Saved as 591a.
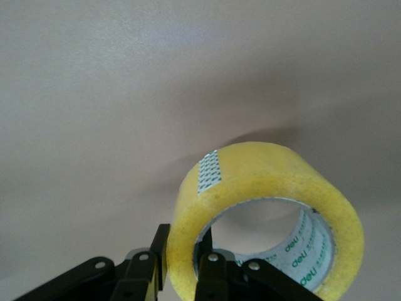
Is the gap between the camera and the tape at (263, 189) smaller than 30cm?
yes
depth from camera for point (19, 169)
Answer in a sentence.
The range from the camera to point (19, 169) is 23.1cm.
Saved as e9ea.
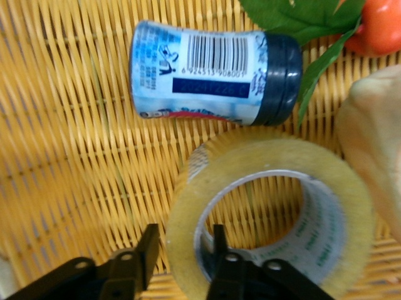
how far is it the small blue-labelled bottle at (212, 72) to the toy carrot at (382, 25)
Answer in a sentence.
In the real scene, the small blue-labelled bottle at (212, 72) and the toy carrot at (382, 25) are separated by 8.6cm, point to point.
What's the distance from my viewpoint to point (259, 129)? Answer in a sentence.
From where the picture was taken, point (259, 129) is about 14.0cm away.
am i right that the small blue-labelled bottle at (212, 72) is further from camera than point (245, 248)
no
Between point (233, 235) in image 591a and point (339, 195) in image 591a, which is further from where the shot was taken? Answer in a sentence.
In terms of distance to the camera, between point (339, 195) in image 591a and point (233, 235) in image 591a the larger belongs to point (233, 235) in image 591a.
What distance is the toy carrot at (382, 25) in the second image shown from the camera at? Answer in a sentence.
The range from the camera to the toy carrot at (382, 25) in the second image shown is 11.6cm.
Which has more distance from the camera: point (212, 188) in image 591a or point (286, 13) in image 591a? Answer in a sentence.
From the camera's viewpoint, the farther of point (286, 13) in image 591a and point (212, 188) in image 591a is point (286, 13) in image 591a.
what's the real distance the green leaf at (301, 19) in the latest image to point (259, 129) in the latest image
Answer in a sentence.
From the green leaf at (301, 19) in the latest image to point (259, 129) in the latest image it is 6.4cm.
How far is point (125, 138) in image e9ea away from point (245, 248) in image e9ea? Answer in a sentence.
Point (125, 138) in image e9ea and point (245, 248) in image e9ea sit about 12.1cm from each other.
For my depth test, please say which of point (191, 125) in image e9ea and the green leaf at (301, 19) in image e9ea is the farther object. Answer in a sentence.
Depth comparison of point (191, 125) in image e9ea and the green leaf at (301, 19) in image e9ea: the farther is point (191, 125) in image e9ea.
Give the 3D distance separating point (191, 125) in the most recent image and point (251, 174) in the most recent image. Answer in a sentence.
The direct distance between point (191, 125) in the most recent image and point (251, 174) in the most recent image works out to 5.8cm.
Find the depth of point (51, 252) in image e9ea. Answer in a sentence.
Seen from the camera, point (51, 252) in image e9ea lies at a depth of 14.6cm.
